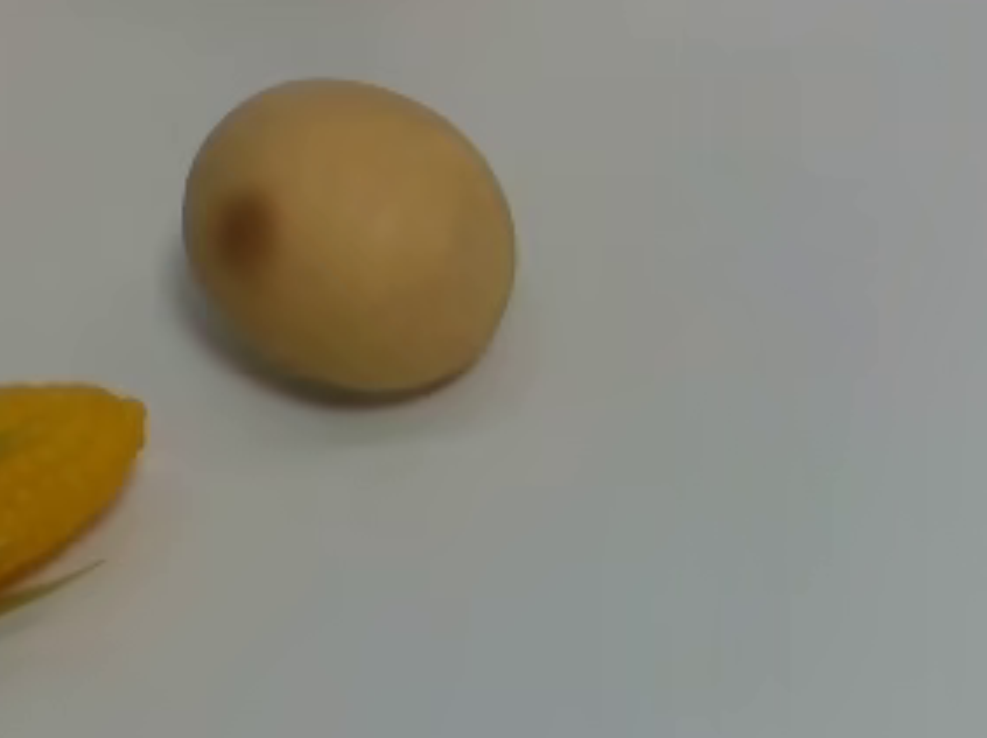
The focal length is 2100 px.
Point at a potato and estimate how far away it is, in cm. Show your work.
Position in the image: (348, 225)
Edge pixels: (187, 237), (512, 237)
Apparent size = 512 - 187 = 325 px
True size ~ 7.0 cm
Distance = focal length * true size / apparent size = 2100 * 7.0 / 325 = 45.2 cm
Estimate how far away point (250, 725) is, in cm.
43.4
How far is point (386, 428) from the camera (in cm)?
48.4
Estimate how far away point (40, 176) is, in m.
0.537
